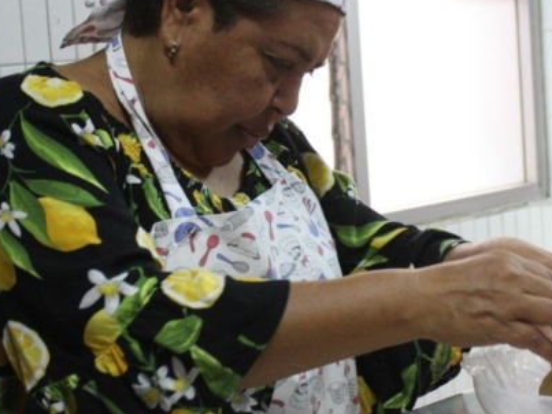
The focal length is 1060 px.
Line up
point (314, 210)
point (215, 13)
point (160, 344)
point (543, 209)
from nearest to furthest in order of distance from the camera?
point (160, 344)
point (215, 13)
point (314, 210)
point (543, 209)

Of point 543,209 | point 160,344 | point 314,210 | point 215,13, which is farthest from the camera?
point 543,209

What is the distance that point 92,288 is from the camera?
3.65 ft

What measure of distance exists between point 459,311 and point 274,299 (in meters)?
0.21

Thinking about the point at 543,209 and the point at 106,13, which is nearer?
the point at 106,13

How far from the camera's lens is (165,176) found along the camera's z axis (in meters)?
1.33

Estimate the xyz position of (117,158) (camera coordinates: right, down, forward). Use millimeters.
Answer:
(-191, -59, 1291)

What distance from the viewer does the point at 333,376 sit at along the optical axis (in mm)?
1453

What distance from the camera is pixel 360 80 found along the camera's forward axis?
3.14 meters

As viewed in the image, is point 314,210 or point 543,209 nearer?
point 314,210

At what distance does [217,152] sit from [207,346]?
0.40 meters

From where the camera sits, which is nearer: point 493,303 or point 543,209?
point 493,303

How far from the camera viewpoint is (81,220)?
115 centimetres

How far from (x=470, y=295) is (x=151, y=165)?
0.43 metres

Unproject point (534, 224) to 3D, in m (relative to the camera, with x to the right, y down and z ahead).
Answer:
(0.89, 0.06, 3.60)

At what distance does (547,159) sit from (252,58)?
250cm

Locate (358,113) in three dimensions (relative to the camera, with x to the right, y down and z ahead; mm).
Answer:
(244, -278, 3141)

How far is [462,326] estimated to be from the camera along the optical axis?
1.16m

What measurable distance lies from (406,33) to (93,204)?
2375 mm

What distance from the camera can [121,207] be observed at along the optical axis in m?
1.19

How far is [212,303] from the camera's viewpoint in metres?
1.12

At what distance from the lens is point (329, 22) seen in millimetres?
1371

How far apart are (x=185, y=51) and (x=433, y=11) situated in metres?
2.25
